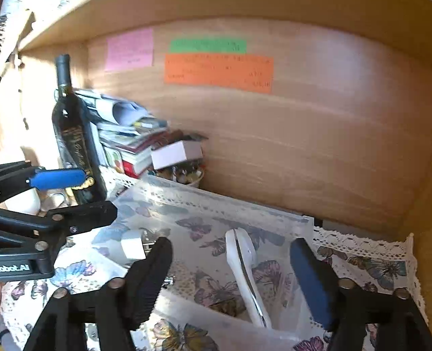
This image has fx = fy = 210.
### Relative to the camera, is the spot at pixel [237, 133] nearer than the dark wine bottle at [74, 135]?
No

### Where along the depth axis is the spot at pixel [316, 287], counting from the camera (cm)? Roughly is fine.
7

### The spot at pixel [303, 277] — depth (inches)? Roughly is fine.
3

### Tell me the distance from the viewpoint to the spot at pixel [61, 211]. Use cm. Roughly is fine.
10

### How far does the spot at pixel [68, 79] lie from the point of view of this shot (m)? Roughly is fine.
0.26

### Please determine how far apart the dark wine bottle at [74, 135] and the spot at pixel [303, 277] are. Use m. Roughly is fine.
0.36

